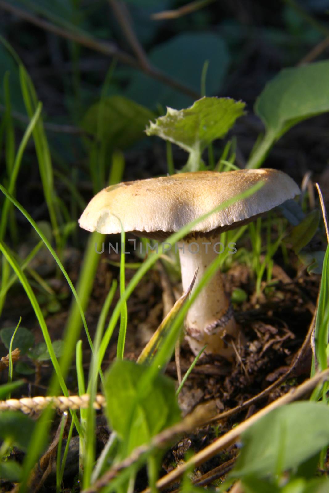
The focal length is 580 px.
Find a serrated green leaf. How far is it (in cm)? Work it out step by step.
Position in the image: (198, 123)
Endpoints: (147, 134), (243, 108)
Apparent span = √((243 − 147)² + (134 − 108)²) = 99 px
Physical span ≈ 4.1 cm
Distance = focal length × physical span ÷ apparent span = 580 × 4.1 ÷ 99 = 24.0 cm
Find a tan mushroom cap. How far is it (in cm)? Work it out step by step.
Position in the image: (185, 201)
Endpoints: (82, 215), (298, 187)
Apparent span = √((298 − 82)² + (215 − 187)²) = 218 px
Physical span ≈ 7.3 cm
Distance = focal length × physical span ÷ apparent span = 580 × 7.3 ÷ 218 = 19.4 cm
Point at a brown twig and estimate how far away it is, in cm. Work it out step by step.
Position in the image: (274, 383)
Endpoints: (208, 423), (315, 317)
Apparent span = √((315 − 208)² + (423 − 317)²) = 151 px
Physical span ≈ 5.5 cm
Distance = focal length × physical span ÷ apparent span = 580 × 5.5 ÷ 151 = 21.1 cm
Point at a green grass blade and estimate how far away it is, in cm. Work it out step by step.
Position in the image: (154, 258)
Endpoints: (98, 365), (258, 183)
Apparent span = √((258 − 98)² + (365 − 183)²) = 242 px
Physical span ≈ 6.8 cm
Distance = focal length × physical span ÷ apparent span = 580 × 6.8 ÷ 242 = 16.3 cm
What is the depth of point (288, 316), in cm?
25.2
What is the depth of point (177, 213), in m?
0.192
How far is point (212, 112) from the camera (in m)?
0.234
